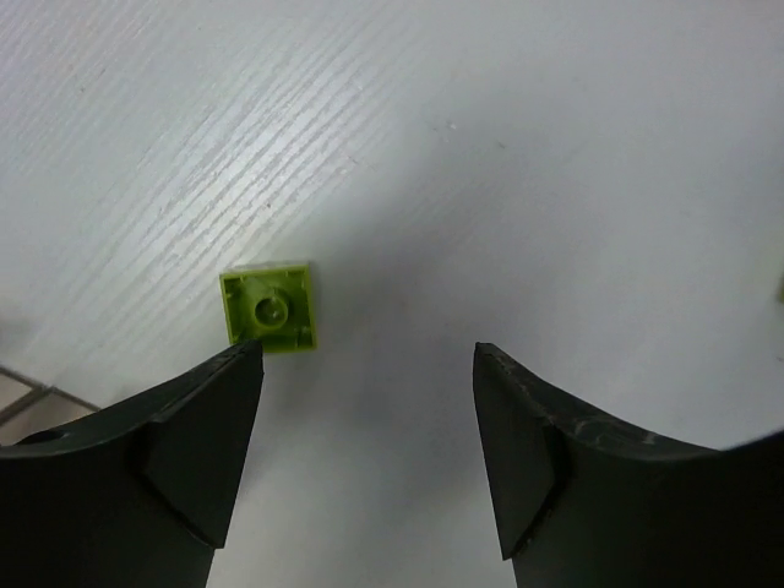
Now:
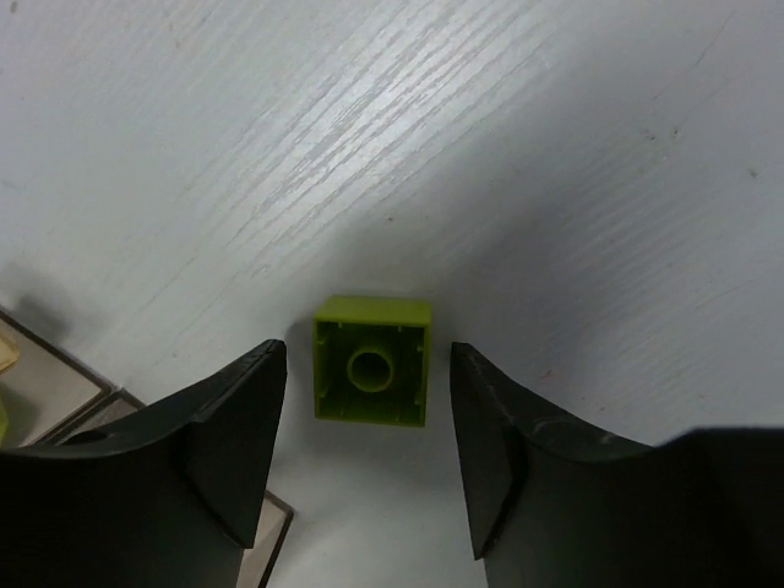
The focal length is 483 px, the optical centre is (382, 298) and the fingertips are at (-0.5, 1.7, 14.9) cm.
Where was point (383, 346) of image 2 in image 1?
[277, 291]
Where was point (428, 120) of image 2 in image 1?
[285, 131]
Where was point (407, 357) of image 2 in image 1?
[296, 296]
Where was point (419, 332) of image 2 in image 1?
[301, 274]
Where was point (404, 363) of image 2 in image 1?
[295, 301]
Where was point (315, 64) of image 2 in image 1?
[196, 98]
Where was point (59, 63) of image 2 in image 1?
out of view
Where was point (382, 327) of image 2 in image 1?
[273, 275]
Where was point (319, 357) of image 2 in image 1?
[229, 309]
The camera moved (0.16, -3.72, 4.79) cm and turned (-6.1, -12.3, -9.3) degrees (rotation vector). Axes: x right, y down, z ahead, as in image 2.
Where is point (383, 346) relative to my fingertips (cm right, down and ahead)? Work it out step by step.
Match in image 1: (277, 291)
Lens distortion: small
Without the rotation = (277, 291) rotated by (6.1, 12.3, 9.3) degrees = (388, 232)
Shift in y = 232 - 346 = -114 px
Pixels from centre = 232 - 298 = -66 px
Depth = (focal length × move down - pixels from centre × move ahead) / shift = (483 × (-3.72) - (-66) × 4.79) / (-114) = (-1796.76 - (-316.14)) / (-114) = -1480.62 / (-114) = 13.0 cm
Right of the camera = (x - centre x) × depth / focal length = (383 - 382) × 13.0 / 483 = 0.0 cm
Down from the camera = (y - centre y) × depth / focal length = (346 - 298) × 13.0 / 483 = 1.3 cm
Offset = (right, down, depth) - fingertips = (0.0, 1.3, 13.0) - (-0.5, 1.7, 14.9) = (0.5, -0.4, -1.9) cm
Is that point where the fingertips would close? maybe
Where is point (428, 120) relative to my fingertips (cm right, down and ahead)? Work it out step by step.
Match in image 1: (285, 131)
Lens distortion: small
Without the rotation = (285, 131) rotated by (6.1, 12.3, 9.3) degrees = (421, 68)
Shift in y = 68 - 120 = -52 px
Pixels from centre = 68 - 298 = -230 px
Depth = (focal length × move down - pixels from centre × move ahead) / shift = (483 × (-3.72) - (-230) × 4.79) / (-52) = (-1796.76 - (-1101.7)) / (-52) = -695.06 / (-52) = 13.4 cm
Right of the camera = (x - centre x) × depth / focal length = (428 - 382) × 13.4 / 483 = 1.3 cm
Down from the camera = (y - centre y) × depth / focal length = (120 - 298) × 13.4 / 483 = -4.9 cm
Offset = (right, down, depth) - fingertips = (1.3, -4.9, 13.4) - (-0.5, 1.7, 14.9) = (1.8, -6.6, -1.5) cm
Is that point where the fingertips would close? no
